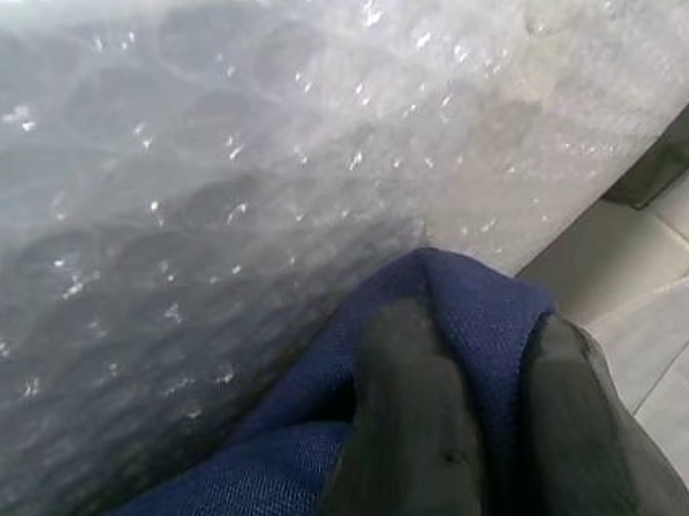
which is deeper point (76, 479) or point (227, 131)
It would be point (76, 479).
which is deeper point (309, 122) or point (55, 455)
It would be point (55, 455).
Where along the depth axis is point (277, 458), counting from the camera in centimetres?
It's roughly 9.4 cm from the lens.
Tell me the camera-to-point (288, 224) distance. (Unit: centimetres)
It's about 9.1 cm away.
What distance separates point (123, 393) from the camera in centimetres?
Roughly 9.8 cm.
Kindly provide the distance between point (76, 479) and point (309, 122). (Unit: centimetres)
Just about 7.0 cm.
